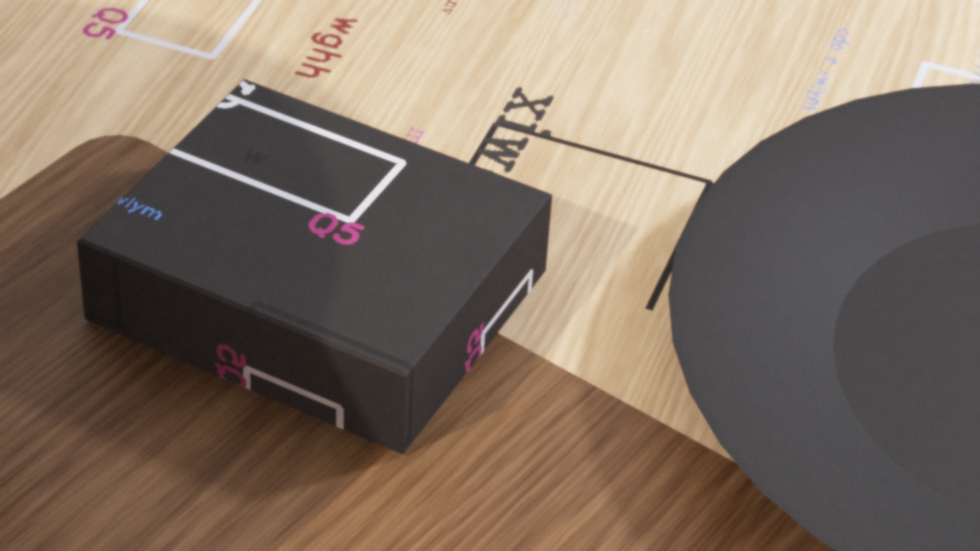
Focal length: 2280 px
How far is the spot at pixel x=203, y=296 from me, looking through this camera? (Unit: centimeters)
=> 52.3 cm.
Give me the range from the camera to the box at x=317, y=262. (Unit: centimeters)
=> 53.1 cm.
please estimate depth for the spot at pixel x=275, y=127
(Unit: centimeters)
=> 56.7 cm.
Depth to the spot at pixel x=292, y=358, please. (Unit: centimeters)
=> 52.1 cm.
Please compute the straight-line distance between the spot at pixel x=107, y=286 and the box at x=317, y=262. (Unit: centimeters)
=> 5.1 cm.
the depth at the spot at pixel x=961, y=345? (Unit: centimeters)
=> 55.3 cm.
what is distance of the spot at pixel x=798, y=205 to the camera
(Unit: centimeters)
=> 57.6 cm.
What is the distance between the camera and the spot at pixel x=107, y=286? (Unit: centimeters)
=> 53.8 cm.
